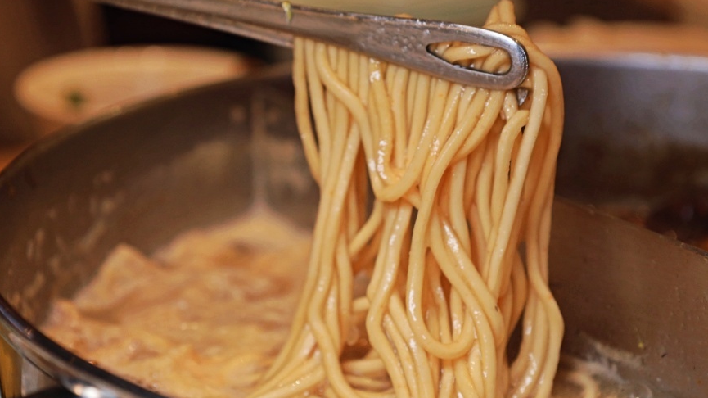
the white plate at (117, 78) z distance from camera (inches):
26.2
